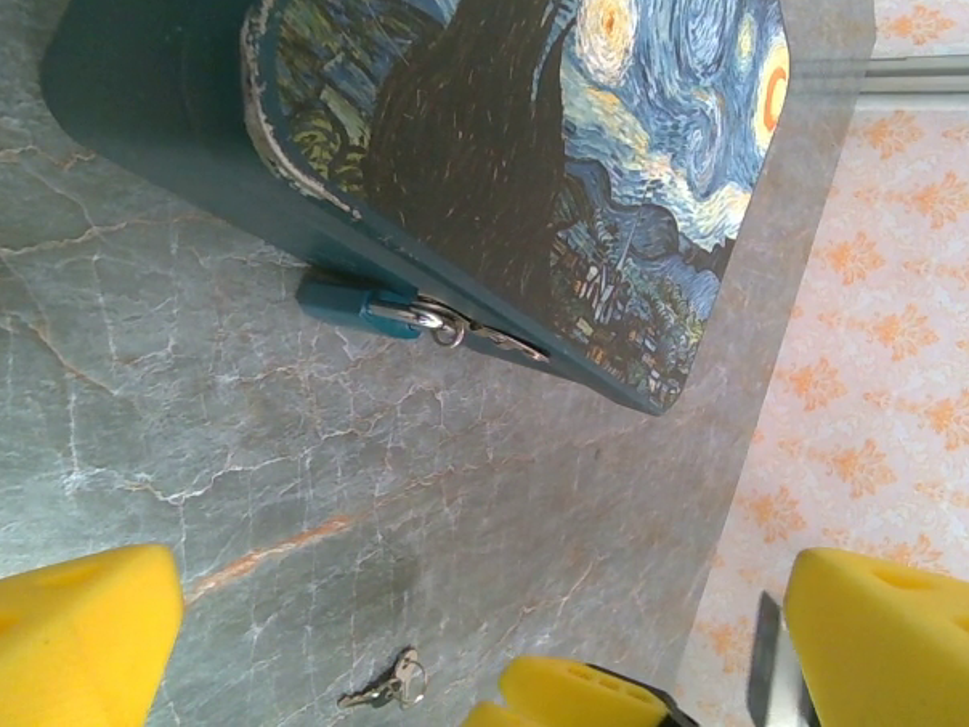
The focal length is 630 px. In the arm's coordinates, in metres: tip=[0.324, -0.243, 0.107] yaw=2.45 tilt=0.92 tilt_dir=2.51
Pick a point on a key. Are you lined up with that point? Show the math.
Key: at (381, 687)
Spot straight below the gripper: (163, 400)
Gap right in the image ≈ 0.051 m
Gap up in the image ≈ -0.148 m
Image right, in the arm's axes = (cos(yaw), sin(yaw)) = (cos(2.45), sin(2.45)) = (-0.770, 0.638)
Image up, in the arm's axes = (-sin(yaw), cos(yaw)) = (-0.638, -0.770)
Move = gap right · image right + gap up · image up = 0.051 · (-0.770, 0.638) + (-0.148) · (-0.638, -0.770) = (0.055, 0.146) m
Goal = tip + move = (0.324, -0.243) + (0.055, 0.146) = (0.379, -0.097) m
Distance to move = √(0.055² + 0.146²) = 0.156 m
Lined up (within 0.02 m)? 0.156 ≥ 0.02, so no
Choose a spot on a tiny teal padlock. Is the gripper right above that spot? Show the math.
Tiny teal padlock: at (356, 305)
Spot straight below the gripper: (163, 400)
Gap right in the image ≈ 0.041 m
Gap up in the image ≈ 0.017 m
Image right, in the arm's axes = (cos(yaw), sin(yaw)) = (cos(2.45), sin(2.45)) = (-0.770, 0.638)
Image up, in the arm's axes = (-sin(yaw), cos(yaw)) = (-0.638, -0.770)
Move = gap right · image right + gap up · image up = 0.041 · (-0.770, 0.638) + 0.017 · (-0.638, -0.770) = (-0.042, 0.013) m
Goal = tip + move = (0.324, -0.243) + (-0.042, 0.013) = (0.282, -0.230) m
Distance to move = √((-0.042)² + 0.013²) = 0.044 m
Lined up (within 0.02 m)? 0.044 ≥ 0.02, so no
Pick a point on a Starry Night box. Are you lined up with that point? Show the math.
Starry Night box: at (531, 116)
Spot straight below the gripper: (163, 400)
Gap right in the image ≈ 0.040 m
Gap up in the image ≈ 0.062 m
Image right, in the arm's axes = (cos(yaw), sin(yaw)) = (cos(2.45), sin(2.45)) = (-0.770, 0.638)
Image up, in the arm's axes = (-sin(yaw), cos(yaw)) = (-0.638, -0.770)
Move = gap right · image right + gap up · image up = 0.040 · (-0.770, 0.638) + 0.062 · (-0.638, -0.770) = (-0.070, -0.022) m
Goal = tip + move = (0.324, -0.243) + (-0.070, -0.022) = (0.254, -0.265) m
Distance to move = √((-0.070)² + (-0.022)²) = 0.073 m
Lined up (within 0.02 m)? 0.073 ≥ 0.02, so no
